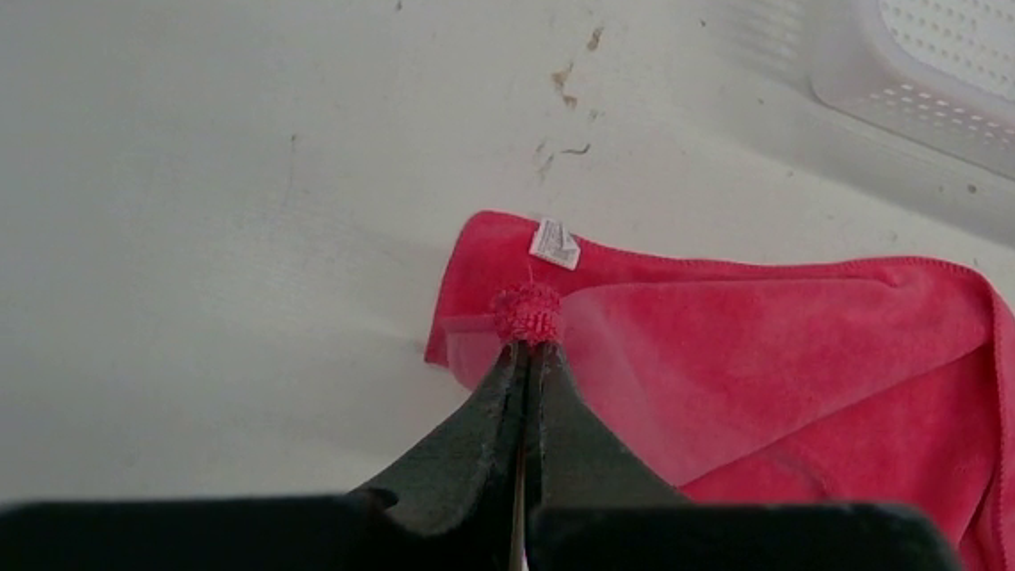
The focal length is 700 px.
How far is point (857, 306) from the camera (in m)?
0.374
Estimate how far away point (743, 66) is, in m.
0.409
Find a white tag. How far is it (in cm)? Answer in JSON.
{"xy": [552, 242], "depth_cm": 35.7}
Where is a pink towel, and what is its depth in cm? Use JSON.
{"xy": [866, 379], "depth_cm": 36.5}
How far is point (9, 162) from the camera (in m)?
0.306
